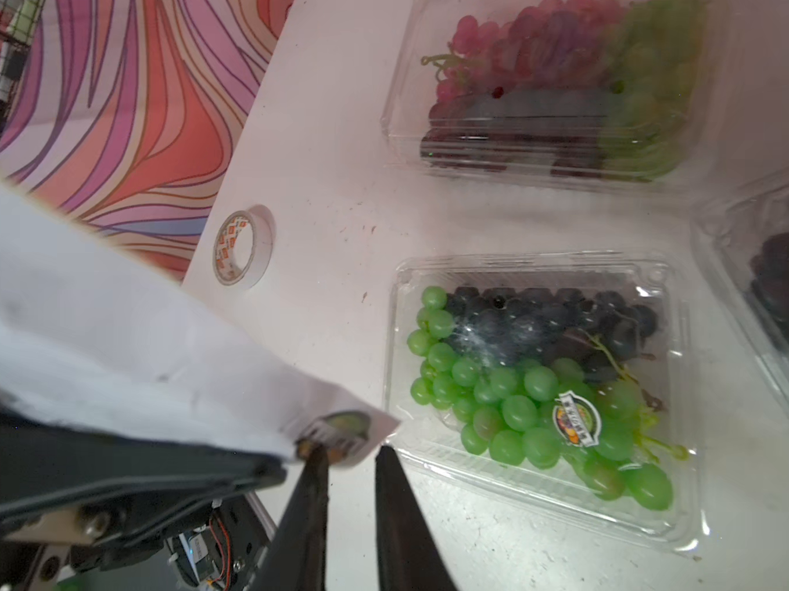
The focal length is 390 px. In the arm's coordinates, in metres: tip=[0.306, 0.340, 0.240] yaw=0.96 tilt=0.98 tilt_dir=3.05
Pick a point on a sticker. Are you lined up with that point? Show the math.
Sticker: pixel (576, 413)
Where the gripper would land, going straight down: (531, 429)
Gap right in the picture ~ 0.025 m
Gap up in the picture ~ 0.009 m
Picture right, in the arm's axes = (cos(yaw), sin(yaw)) = (cos(0.96), sin(0.96)) = (0.574, 0.819)
Picture up, in the arm's axes = (-sin(yaw), cos(yaw)) = (-0.819, 0.574)
Move = gap right * picture right + gap up * picture up = 0.025 * (0.574, 0.819) + 0.009 * (-0.819, 0.574) = (0.007, 0.026) m
Target = tip + move = (0.306, 0.340) + (0.007, 0.026) = (0.313, 0.366) m
Distance to move = sqrt(0.007**2 + 0.026**2) = 0.027 m
Lined up (within 0.02 m)? 0.027 >= 0.02, so no
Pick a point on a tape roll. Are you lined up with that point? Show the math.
Tape roll: pixel (243, 243)
Where the gripper would land, going straight down: (531, 429)
Gap right in the picture ~ -0.339 m
Gap up in the picture ~ 0.188 m
Picture right, in the arm's axes = (cos(yaw), sin(yaw)) = (cos(0.96), sin(0.96)) = (0.574, 0.819)
Picture up, in the arm's axes = (-sin(yaw), cos(yaw)) = (-0.819, 0.574)
Move = gap right * picture right + gap up * picture up = -0.339 * (0.574, 0.819) + 0.188 * (-0.819, 0.574) = (-0.349, -0.170) m
Target = tip + move = (0.306, 0.340) + (-0.349, -0.170) = (-0.043, 0.170) m
Distance to move = sqrt((-0.349)**2 + (-0.170)**2) = 0.388 m
Lined up (within 0.02 m)? 0.388 >= 0.02, so no
